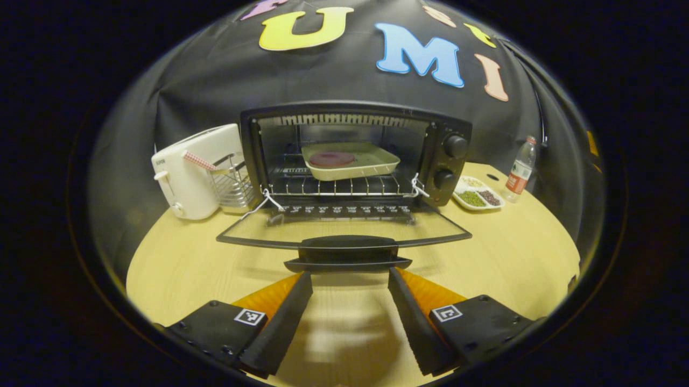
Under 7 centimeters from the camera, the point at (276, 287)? No.
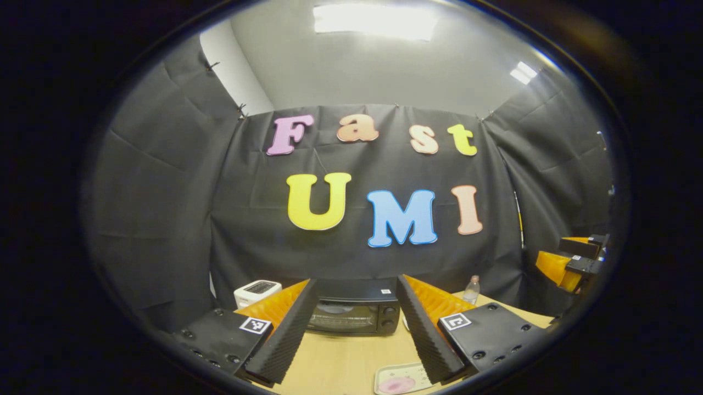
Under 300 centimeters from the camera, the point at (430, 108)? Yes.
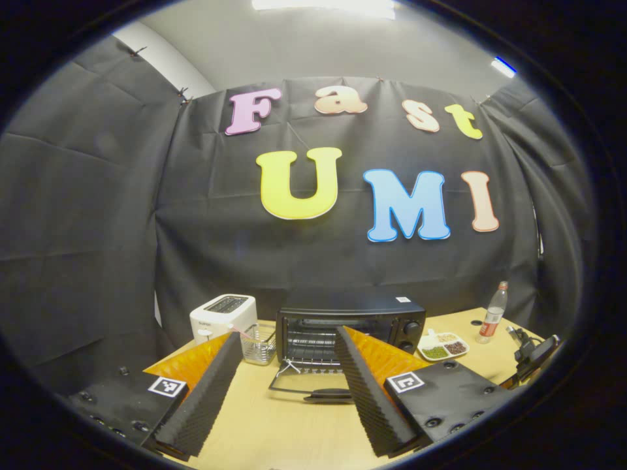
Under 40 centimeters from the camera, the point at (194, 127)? No.
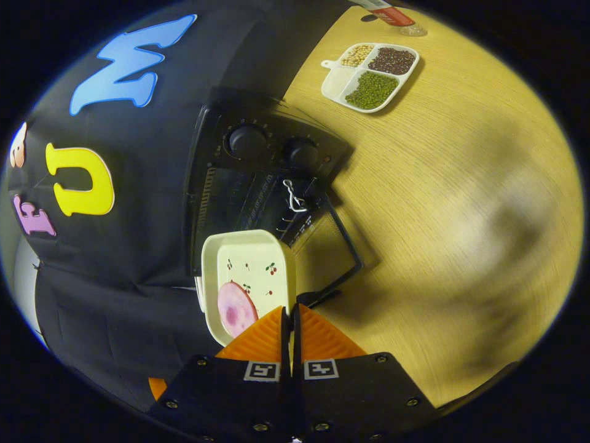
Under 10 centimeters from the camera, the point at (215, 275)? No.
